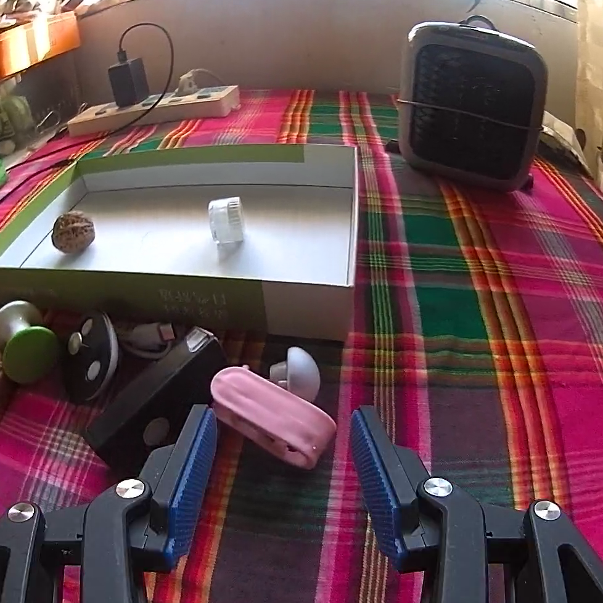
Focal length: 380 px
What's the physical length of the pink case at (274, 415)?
about 4.8 centimetres
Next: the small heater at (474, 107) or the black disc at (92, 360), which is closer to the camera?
the black disc
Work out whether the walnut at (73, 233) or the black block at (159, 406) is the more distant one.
the walnut
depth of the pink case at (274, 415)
about 13.0 centimetres
